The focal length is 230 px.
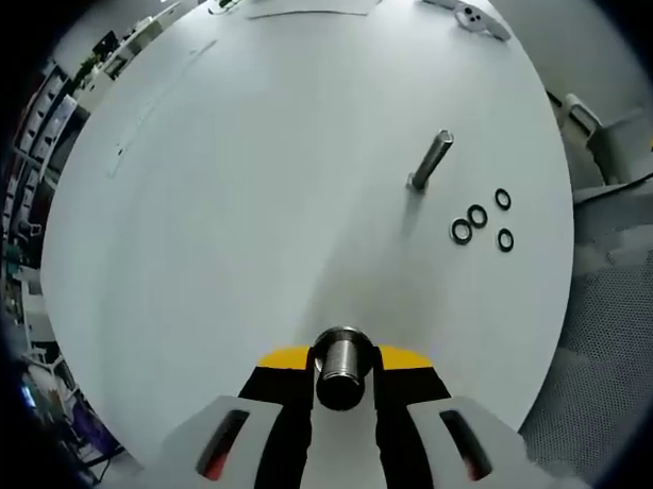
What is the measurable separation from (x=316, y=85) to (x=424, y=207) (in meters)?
0.156

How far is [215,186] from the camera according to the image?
17.0cm

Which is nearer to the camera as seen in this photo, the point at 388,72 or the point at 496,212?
the point at 496,212

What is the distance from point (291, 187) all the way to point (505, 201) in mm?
176

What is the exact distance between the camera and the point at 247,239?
15.8 cm

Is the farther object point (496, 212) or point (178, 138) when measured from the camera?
point (178, 138)

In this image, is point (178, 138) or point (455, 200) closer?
point (455, 200)

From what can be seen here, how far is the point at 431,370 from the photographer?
7.1 cm

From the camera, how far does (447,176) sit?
0.151 metres

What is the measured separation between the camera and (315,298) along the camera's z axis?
14.6cm

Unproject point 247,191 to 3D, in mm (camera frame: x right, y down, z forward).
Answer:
(-62, -41, 165)

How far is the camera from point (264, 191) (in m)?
0.163

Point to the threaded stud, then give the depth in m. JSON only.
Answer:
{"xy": [429, 162], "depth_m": 0.115}

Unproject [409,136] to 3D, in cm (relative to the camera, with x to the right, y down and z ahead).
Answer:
(6.7, -8.9, 16.0)

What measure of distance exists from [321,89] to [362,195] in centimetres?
11.9

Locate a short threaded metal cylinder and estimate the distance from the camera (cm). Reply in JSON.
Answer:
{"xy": [340, 364], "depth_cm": 8.6}

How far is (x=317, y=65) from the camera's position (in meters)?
0.188

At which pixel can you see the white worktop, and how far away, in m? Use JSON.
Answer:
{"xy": [252, 181], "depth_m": 0.166}

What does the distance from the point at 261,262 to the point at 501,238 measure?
7.25 inches

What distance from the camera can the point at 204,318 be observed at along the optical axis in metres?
0.151
